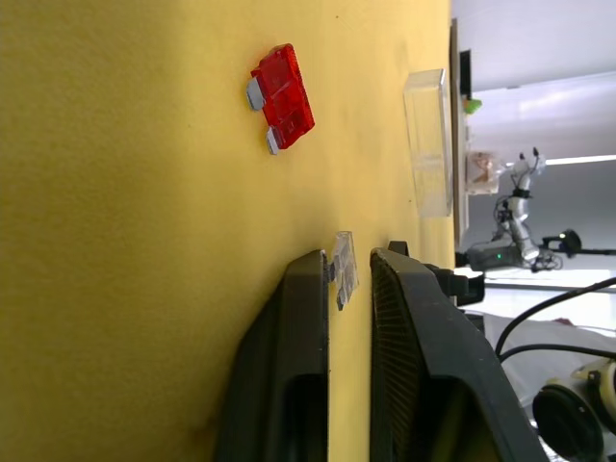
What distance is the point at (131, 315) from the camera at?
The camera is 5.2 cm from the point at (131, 315).
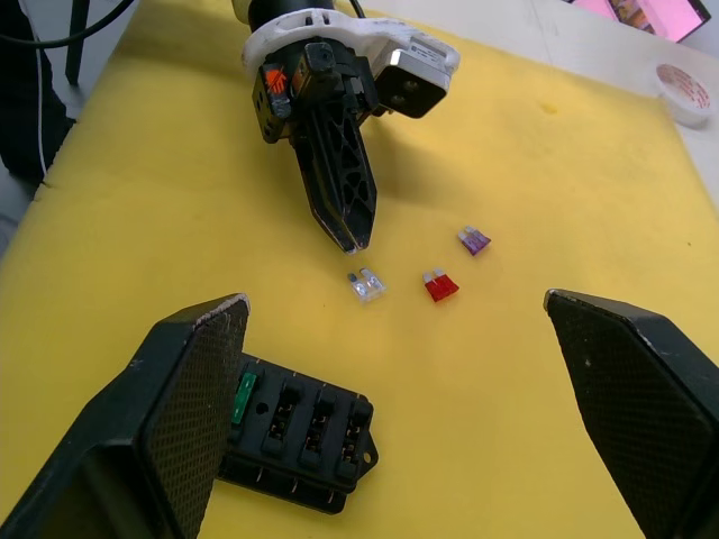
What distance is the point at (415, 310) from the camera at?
The camera is 25.4 cm from the point at (415, 310).
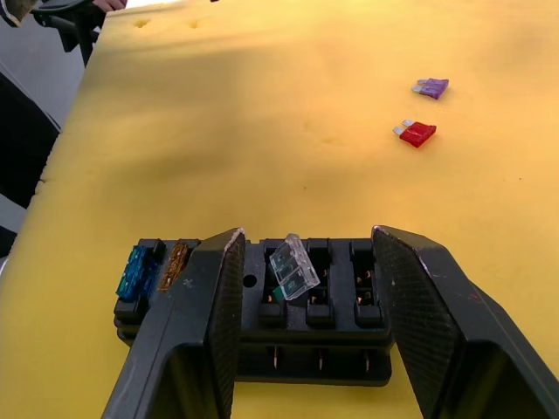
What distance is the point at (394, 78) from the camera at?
The camera is 23.4 cm from the point at (394, 78).
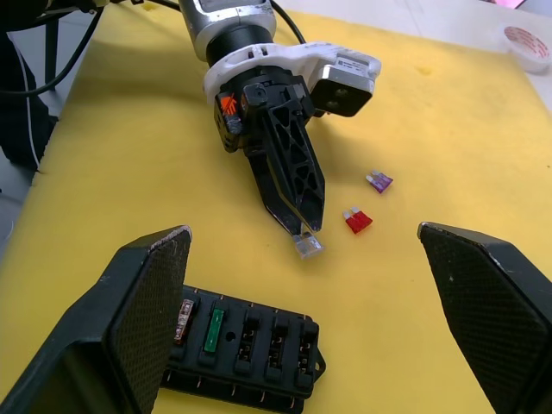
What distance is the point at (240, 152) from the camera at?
The camera is 26.3 cm from the point at (240, 152).
